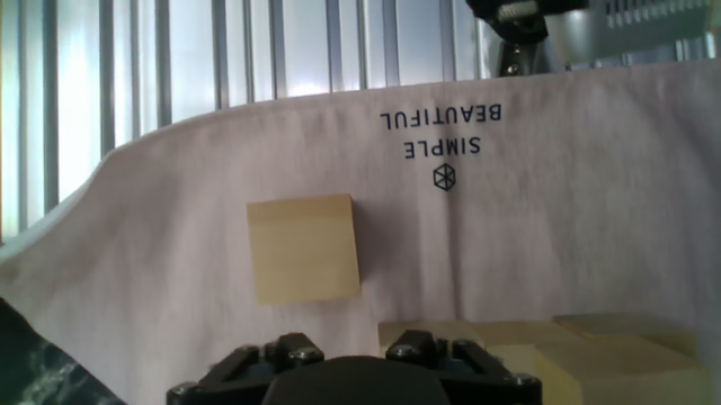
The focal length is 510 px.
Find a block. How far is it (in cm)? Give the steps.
Position in the image: (304, 259)
Endpoints: (252, 255), (354, 245)
Apparent span = √((354 - 252)² + (255 - 245)²) = 102 px
Actual span ≈ 5.9 cm
Depth = focal length × actual span / apparent span = 510 × 5.9 / 102 = 29.5 cm
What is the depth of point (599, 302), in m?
0.345
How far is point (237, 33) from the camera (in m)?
0.358
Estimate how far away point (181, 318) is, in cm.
34.4
